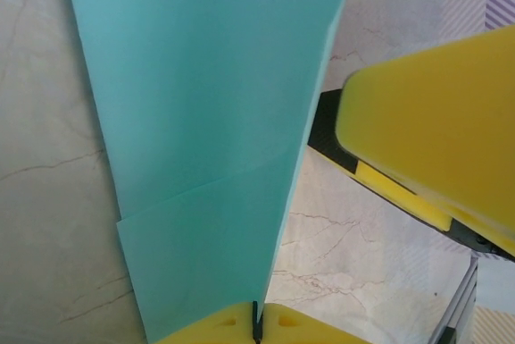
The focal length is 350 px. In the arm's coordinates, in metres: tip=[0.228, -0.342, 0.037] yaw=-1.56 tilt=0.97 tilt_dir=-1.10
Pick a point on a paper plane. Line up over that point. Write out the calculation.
Paper plane: pixel (206, 136)
Spot straight below the gripper: (206, 305)
Gap right in the image ≈ -0.013 m
Gap up in the image ≈ 0.049 m
Image right, in the arm's axes = (cos(yaw), sin(yaw)) = (cos(-1.56), sin(-1.56)) = (0.011, -1.000)
Image up, in the arm's axes = (-sin(yaw), cos(yaw)) = (1.000, 0.011)
Move = gap right · image right + gap up · image up = -0.013 · (0.011, -1.000) + 0.049 · (1.000, 0.011) = (0.049, 0.014) m
Target = tip + move = (0.228, -0.342) + (0.049, 0.014) = (0.277, -0.328) m
Length of the move = √(0.049² + 0.014²) = 0.051 m
Lined up to begin with (within 0.02 m)? 0.051 ≥ 0.02, so no
